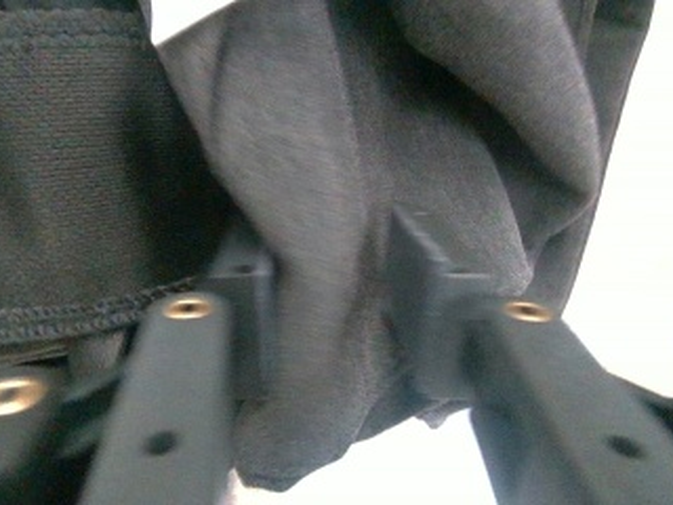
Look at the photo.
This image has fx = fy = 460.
**Depth check: which is nearer the camera, the dark cloth located at (318, 261) or the surface at (425, 99)?**
The dark cloth located at (318, 261).

**Relative to the camera, is the surface at (162, 116) nearer than the surface at (482, 108)?**
Yes.

**which is deeper the surface at (102, 72) or the surface at (486, 148)**
The surface at (486, 148).

**Please tell me the depth of the surface at (655, 362) as seen from the camera.**
19.5 centimetres.

**How far does the camera sit from the surface at (385, 57)?**
10.6 centimetres.

